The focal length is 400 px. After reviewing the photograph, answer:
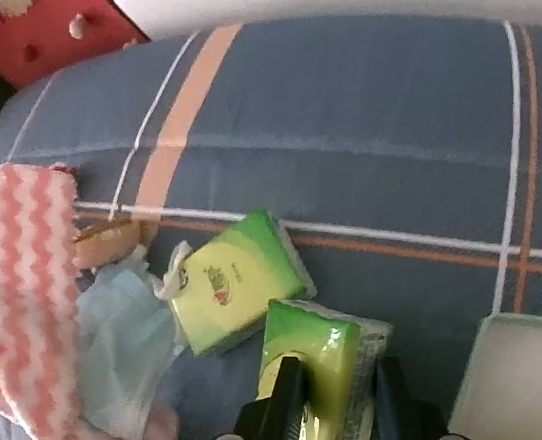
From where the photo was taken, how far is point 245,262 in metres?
0.18

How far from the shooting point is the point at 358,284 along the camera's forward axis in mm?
181

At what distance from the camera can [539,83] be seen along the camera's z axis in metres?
0.18

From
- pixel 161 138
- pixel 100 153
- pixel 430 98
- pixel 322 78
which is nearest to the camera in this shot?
pixel 430 98

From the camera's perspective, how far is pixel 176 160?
0.25 m

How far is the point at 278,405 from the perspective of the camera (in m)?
0.09

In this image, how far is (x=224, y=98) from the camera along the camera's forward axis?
25.8 cm

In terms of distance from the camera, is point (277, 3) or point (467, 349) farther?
point (277, 3)

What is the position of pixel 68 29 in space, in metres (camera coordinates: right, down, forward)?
(-0.245, -0.227, 0.393)

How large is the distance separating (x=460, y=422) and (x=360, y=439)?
5.2cm

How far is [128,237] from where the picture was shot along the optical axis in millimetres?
233

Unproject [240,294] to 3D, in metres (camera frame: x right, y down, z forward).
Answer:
(-0.014, 0.033, 0.179)

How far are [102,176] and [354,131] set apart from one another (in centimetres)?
18.4

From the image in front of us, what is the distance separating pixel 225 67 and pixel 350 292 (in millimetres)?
183

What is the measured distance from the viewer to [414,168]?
191mm

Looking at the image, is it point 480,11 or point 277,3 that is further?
point 277,3

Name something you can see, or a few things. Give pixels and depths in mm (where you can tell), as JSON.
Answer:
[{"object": "green tissue pack", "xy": [328, 392], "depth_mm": 112}, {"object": "bedspread", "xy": [458, 143], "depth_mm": 186}, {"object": "light blue face mask", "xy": [125, 346]}]

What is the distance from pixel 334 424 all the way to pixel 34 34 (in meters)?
0.54
